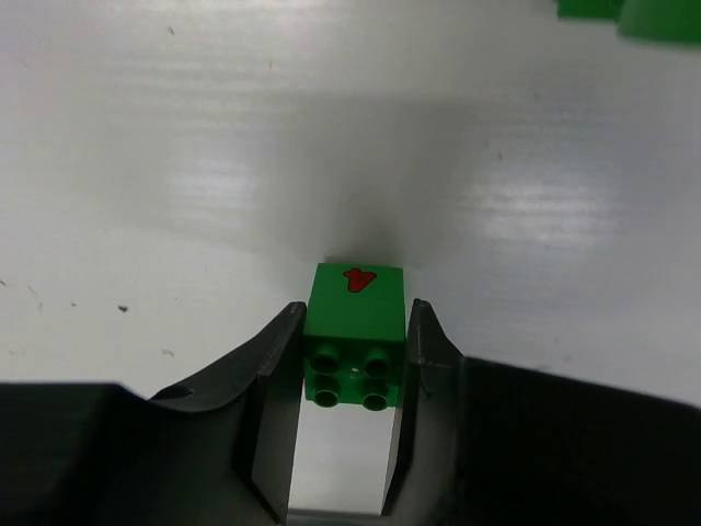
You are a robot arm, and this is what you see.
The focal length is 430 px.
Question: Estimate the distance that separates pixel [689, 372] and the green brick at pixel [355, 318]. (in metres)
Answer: Close to 0.159 m.

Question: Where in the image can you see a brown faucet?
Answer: This photo doesn't show any brown faucet.

